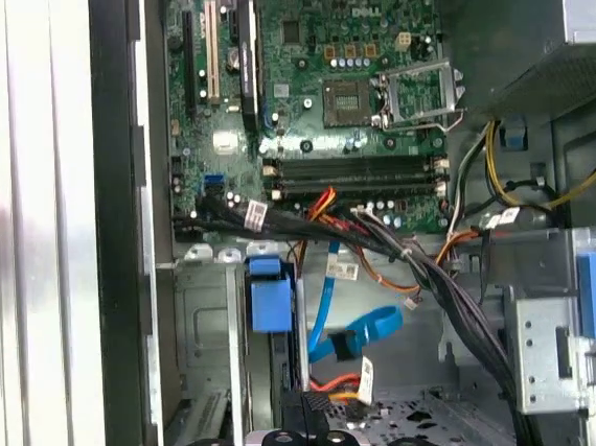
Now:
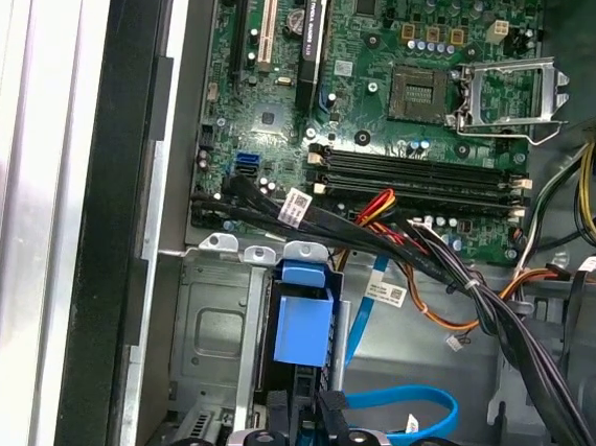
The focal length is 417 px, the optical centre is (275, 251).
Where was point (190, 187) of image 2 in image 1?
[170, 210]
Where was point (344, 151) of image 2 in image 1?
[293, 160]
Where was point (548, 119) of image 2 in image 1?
[452, 109]
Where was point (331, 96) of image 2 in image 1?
[275, 116]
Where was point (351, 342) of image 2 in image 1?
[321, 315]
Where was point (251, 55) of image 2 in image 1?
[202, 93]
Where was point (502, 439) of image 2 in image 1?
[460, 375]
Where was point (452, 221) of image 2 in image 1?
[390, 204]
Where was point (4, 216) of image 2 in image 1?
[15, 260]
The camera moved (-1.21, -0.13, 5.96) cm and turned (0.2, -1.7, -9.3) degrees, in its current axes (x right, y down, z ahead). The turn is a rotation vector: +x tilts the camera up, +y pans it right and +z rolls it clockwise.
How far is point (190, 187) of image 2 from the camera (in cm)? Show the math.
Same point in image 1: (170, 210)
Lens distortion: small
Corrected for the turn = (170, 210) rotated by (-0.2, 1.7, 9.3) degrees = (191, 196)
Shift in y = 196 − 187 = 9 px, too small to triangulate
Estimated depth ≈ 30.8 cm
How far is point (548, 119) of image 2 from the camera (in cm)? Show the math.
Same point in image 1: (452, 109)
Lens distortion: small
Corrected for the turn = (452, 109) rotated by (-0.2, 1.7, 9.3) degrees = (487, 141)
Shift in x = 487 − 548 = -61 px
Pixels from centre = 487 − 275 = 212 px
Depth = (focal length × move right − pixels from centre × move ahead) / shift = (417 × (-1.21) − 212 × 5.96) / (-61) = (-504.57 − 1263.52) / (-61) = -1768.09 / (-61) = 29.0 cm
